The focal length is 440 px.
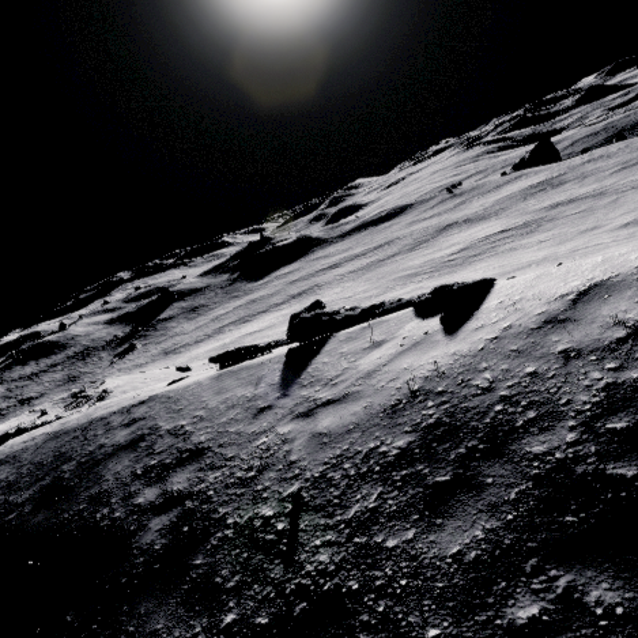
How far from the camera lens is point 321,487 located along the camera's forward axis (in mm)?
4553

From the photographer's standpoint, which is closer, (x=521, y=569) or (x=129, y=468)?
(x=521, y=569)

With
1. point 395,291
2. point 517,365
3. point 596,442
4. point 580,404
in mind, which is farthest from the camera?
point 395,291

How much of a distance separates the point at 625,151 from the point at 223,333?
7185 centimetres

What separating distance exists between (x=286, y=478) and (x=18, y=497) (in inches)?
290

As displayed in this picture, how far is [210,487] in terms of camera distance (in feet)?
18.8

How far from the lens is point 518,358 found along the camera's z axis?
4.67 m

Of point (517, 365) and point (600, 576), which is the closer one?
point (600, 576)

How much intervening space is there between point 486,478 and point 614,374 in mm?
1385

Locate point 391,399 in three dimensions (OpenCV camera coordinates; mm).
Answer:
(818, 928, 5255)

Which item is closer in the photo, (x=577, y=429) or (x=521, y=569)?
(x=521, y=569)

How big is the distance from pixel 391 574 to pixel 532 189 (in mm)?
85390

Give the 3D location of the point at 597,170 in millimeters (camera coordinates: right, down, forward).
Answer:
(42209, -22789, 69488)

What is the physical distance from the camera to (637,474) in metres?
3.09

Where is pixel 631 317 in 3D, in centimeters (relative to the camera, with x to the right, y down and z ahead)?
(286, -3, 431)

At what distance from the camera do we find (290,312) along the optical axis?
194ft

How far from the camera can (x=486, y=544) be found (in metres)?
3.17

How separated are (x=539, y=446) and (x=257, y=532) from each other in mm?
2734

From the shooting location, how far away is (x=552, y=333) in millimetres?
4713

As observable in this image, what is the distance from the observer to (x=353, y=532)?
12.6 feet

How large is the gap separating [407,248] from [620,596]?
72.4m

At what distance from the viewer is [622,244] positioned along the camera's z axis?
29412 mm

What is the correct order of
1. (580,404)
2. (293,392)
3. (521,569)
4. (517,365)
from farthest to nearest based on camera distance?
(293,392)
(517,365)
(580,404)
(521,569)
